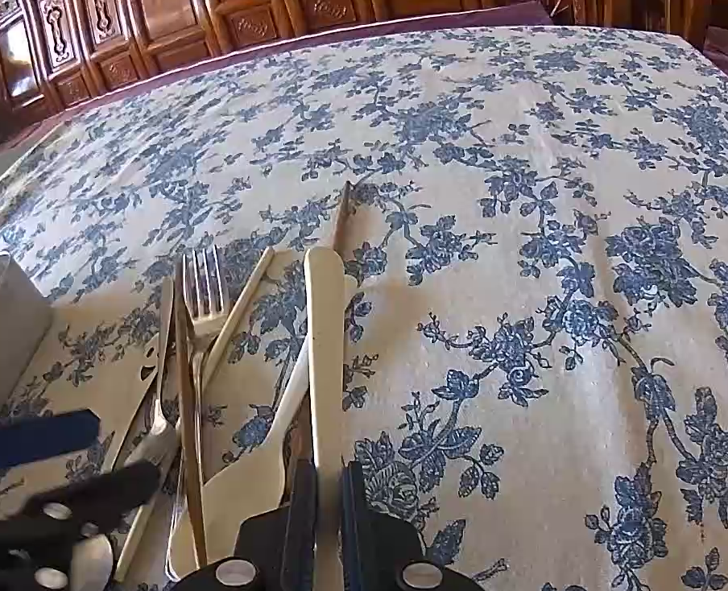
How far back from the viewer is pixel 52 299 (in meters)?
0.311

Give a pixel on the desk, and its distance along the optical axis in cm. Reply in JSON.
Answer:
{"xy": [613, 263], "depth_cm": 22.4}

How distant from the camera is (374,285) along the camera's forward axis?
246mm

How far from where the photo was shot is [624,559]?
12.9 cm

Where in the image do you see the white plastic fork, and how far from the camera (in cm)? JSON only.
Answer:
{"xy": [327, 376], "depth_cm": 12.2}

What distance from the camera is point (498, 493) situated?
0.517 feet

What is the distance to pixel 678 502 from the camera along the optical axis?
0.137 metres

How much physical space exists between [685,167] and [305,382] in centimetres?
27.9

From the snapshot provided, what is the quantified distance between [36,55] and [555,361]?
1901 mm

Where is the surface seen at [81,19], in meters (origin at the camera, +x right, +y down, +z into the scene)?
(-0.882, -0.937, 1.244)

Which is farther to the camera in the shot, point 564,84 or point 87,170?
point 87,170

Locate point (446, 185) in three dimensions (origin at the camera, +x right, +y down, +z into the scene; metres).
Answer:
(0.051, -0.068, 0.299)

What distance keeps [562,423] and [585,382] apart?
21 millimetres

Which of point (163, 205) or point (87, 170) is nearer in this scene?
point (163, 205)

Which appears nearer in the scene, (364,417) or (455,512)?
(455,512)

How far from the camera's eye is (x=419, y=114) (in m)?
0.380

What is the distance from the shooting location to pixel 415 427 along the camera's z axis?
184 mm

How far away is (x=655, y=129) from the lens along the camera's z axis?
1.031 feet

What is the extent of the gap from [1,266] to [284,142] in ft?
0.794
